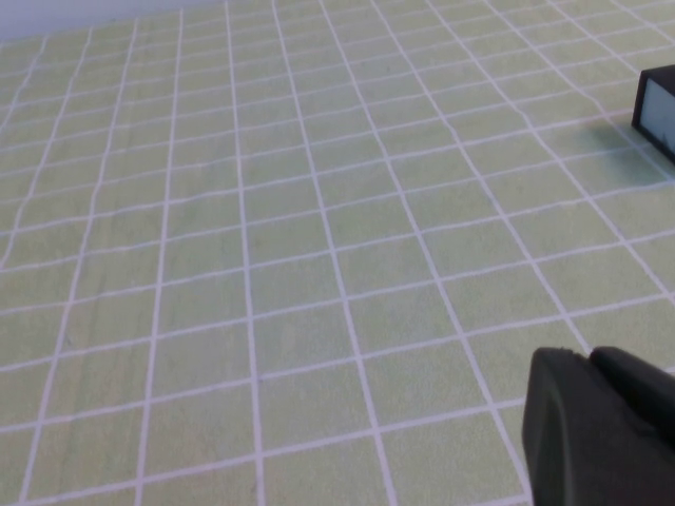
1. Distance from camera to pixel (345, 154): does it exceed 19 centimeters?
yes
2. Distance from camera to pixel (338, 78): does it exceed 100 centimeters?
no
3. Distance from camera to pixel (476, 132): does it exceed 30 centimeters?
yes
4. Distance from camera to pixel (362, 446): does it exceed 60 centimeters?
no
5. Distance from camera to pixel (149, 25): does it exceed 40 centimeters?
yes
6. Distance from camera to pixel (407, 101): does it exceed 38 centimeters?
yes
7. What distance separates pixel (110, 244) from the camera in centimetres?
41.3 centimeters
